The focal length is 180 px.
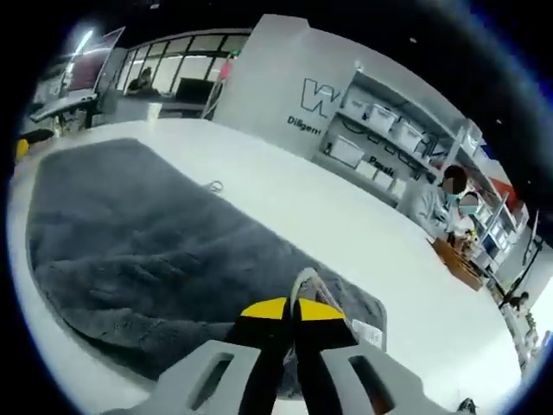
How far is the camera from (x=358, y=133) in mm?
2219

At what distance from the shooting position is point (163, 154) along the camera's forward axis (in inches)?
13.88

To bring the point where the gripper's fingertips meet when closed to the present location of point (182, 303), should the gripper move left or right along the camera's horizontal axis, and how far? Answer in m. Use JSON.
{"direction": "left", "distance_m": 0.101}

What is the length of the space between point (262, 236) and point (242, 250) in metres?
0.045

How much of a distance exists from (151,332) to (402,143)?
225.5cm

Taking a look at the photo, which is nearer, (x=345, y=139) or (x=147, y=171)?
(x=147, y=171)

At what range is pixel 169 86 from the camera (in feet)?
8.977

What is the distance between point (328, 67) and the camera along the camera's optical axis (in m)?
1.902

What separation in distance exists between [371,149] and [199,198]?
8.443ft

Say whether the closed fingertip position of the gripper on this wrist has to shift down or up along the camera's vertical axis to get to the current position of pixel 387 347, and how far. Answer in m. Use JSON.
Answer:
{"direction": "down", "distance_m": 0.113}

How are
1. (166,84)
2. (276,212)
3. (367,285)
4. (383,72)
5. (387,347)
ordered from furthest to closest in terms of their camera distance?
(166,84), (383,72), (276,212), (367,285), (387,347)

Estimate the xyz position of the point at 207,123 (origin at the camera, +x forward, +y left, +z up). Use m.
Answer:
(0.880, 0.444, 0.525)

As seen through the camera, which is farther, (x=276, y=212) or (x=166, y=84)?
(x=166, y=84)

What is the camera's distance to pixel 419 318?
0.222 metres

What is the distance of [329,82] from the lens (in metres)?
2.016

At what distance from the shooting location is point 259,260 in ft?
0.696

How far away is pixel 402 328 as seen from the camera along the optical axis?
0.194 m

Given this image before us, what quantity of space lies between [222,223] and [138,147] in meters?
0.338

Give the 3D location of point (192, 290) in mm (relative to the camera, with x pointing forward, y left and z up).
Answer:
(143, 86, -70)

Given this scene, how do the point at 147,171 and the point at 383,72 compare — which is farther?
the point at 383,72

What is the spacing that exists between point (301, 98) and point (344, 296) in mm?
2654

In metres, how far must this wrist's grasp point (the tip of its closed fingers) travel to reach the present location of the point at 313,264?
0.121

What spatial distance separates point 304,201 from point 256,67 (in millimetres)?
2696

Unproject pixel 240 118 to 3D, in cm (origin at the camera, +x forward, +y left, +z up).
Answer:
(242.7, 68.2, 147.1)

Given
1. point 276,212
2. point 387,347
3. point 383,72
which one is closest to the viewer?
point 387,347

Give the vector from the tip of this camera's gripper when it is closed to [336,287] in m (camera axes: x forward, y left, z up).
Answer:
(0.094, -0.055, -0.039)

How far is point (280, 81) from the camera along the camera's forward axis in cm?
211.7
